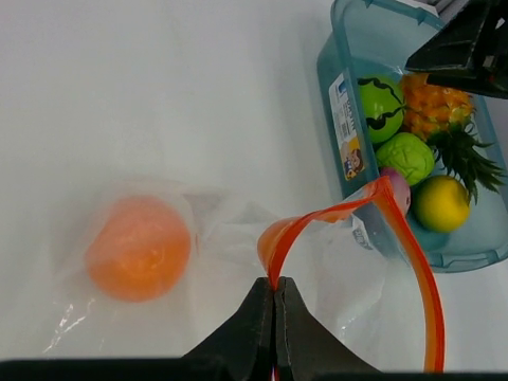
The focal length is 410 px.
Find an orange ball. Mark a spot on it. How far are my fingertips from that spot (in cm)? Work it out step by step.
Where the fingertips would meet: pixel (274, 289), depth: about 14.9 cm
Orange ball: pixel (135, 260), depth: about 34.0 cm
Forward = object depth - fingertip depth = 34.0 - 14.9 = 19.1 cm
Right of the fingertips: about -11.3 cm
Down from the fingertips: about 0.2 cm
Distance = sqrt(forward^2 + right^2 + down^2) = sqrt(19.1^2 + (-11.3)^2 + 0.2^2) = 22.2 cm
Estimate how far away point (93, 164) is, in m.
0.381
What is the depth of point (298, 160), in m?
0.498
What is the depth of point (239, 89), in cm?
48.7
